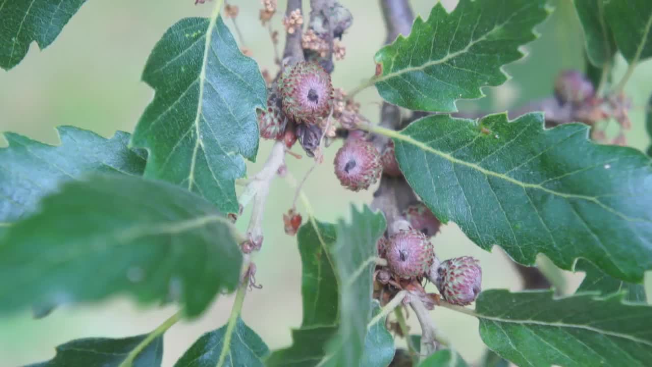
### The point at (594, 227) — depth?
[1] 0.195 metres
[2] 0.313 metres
[1]

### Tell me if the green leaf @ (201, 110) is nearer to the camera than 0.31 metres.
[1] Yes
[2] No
[1]

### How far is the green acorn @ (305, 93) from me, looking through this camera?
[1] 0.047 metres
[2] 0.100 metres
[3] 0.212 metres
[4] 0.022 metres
[3]

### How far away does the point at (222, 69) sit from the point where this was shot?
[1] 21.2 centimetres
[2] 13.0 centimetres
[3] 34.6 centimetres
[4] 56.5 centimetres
[1]

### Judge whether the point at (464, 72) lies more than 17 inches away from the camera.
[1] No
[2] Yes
[1]

